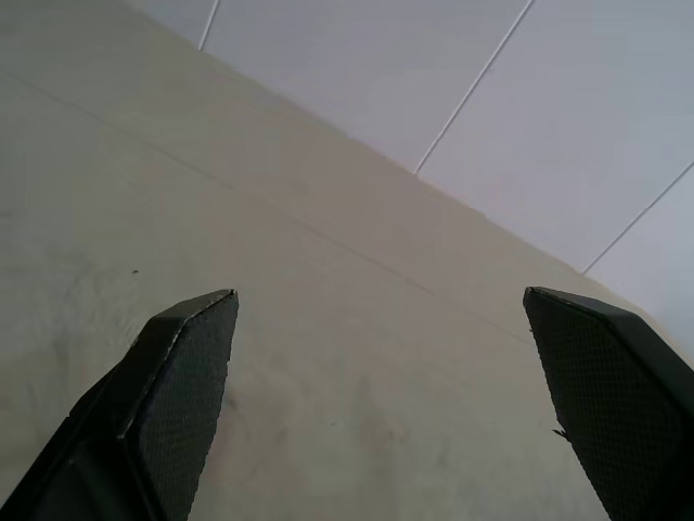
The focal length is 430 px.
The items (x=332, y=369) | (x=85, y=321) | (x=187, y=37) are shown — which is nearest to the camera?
(x=85, y=321)

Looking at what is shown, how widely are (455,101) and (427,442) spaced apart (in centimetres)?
56.2

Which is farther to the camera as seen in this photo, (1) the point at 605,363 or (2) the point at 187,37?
(2) the point at 187,37

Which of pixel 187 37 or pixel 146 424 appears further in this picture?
pixel 187 37

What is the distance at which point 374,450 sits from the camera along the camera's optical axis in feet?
0.720

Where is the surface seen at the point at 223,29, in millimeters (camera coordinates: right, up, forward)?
(-184, 350, 637)

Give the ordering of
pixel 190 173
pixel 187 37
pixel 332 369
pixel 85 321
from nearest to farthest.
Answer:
pixel 85 321 < pixel 332 369 < pixel 190 173 < pixel 187 37

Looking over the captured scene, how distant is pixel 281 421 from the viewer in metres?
0.202

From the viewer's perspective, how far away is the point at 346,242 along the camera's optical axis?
383 millimetres

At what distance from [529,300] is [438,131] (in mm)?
633

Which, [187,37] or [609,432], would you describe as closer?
[609,432]

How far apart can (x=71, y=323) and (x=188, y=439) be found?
0.146 meters

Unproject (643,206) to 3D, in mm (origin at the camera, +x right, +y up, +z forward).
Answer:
(513, 96, 729)

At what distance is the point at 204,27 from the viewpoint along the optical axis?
63.8 centimetres

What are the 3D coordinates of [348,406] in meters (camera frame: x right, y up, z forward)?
(0.001, -0.079, 0.234)

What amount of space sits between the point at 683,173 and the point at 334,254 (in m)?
0.677

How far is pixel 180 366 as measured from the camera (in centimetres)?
7.0

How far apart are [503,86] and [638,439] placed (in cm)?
68.0

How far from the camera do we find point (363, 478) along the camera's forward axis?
0.203 meters

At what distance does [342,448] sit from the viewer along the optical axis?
0.687 feet

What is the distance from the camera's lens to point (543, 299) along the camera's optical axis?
0.095 meters

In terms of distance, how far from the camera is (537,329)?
10.0 cm
